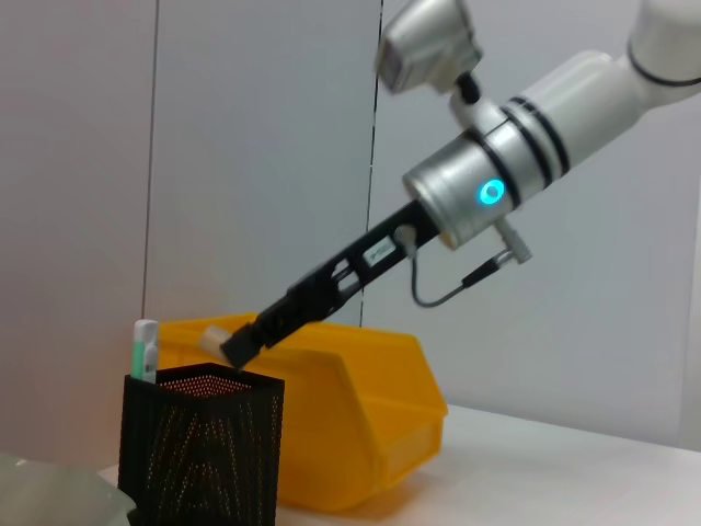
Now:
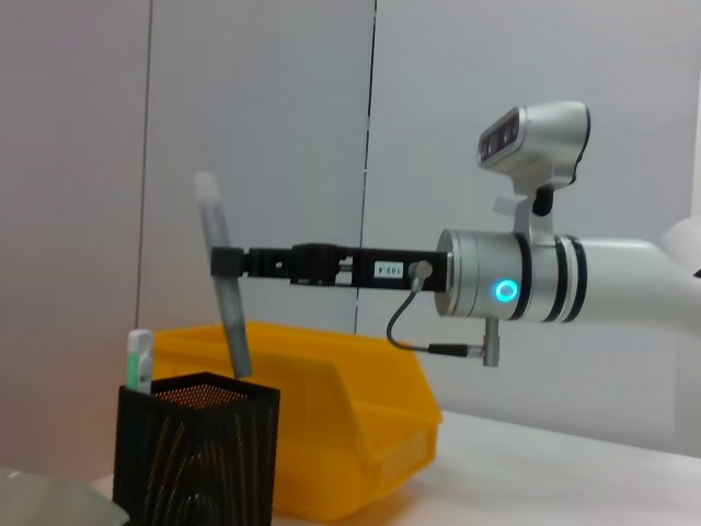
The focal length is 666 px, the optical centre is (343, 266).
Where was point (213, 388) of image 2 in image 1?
[217, 378]
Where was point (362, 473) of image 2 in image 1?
[367, 465]
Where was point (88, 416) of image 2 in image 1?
[94, 407]
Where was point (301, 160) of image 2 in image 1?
[307, 153]
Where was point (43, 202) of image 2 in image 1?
[49, 192]
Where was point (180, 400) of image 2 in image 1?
[185, 390]
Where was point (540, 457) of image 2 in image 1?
[546, 451]
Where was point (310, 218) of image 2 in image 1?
[316, 211]
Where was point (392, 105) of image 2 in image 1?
[399, 98]
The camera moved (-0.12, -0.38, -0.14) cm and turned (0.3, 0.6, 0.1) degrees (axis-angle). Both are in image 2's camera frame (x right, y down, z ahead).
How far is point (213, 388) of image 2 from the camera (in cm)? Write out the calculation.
Same point in image 1: (217, 378)
Lens distortion: small
Without the rotation = (217, 378) rotated by (-0.3, -0.6, -0.1) degrees = (210, 382)
Shift in y = 382 − 388 = -6 px, too small to triangulate
Estimated depth ≈ 45.3 cm
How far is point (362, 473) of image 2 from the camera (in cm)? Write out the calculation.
Same point in image 1: (367, 465)
Lens distortion: small
Without the rotation = (367, 465) rotated by (-0.3, -0.6, -0.1) degrees = (360, 469)
Shift in y = 469 − 473 = -4 px, too small to triangulate
Estimated depth ≈ 46.1 cm
